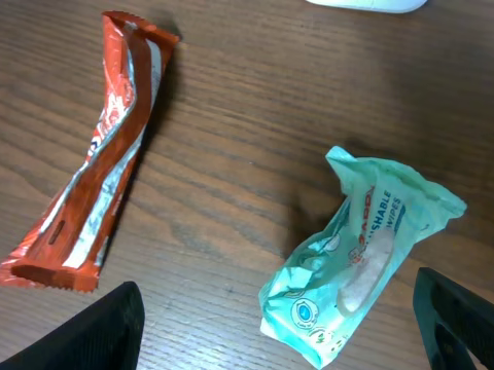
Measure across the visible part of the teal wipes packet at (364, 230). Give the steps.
Actual size ≈ 10.8 cm
Opposite edges: (289, 345), (407, 165)
Apparent size = √((407 - 289)² + (345 - 165)²) = 215 px
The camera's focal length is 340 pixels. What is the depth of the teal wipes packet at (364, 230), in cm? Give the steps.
Depth = focal length × actual size / apparent size = 340 × 10.8 / 215 = 17.1 cm
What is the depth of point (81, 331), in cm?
6.6
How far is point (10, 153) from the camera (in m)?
0.23
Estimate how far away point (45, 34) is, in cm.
24.3
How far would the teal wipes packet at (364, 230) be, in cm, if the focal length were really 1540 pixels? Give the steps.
Depth = focal length × actual size / apparent size = 1540 × 10.8 / 215 = 77.4 cm
